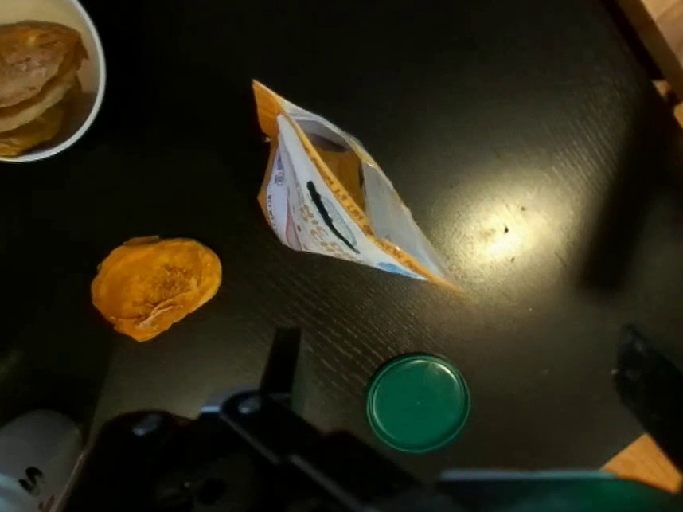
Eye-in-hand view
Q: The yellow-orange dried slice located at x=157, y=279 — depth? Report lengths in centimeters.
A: 44.9
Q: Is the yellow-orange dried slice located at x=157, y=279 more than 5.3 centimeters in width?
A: yes
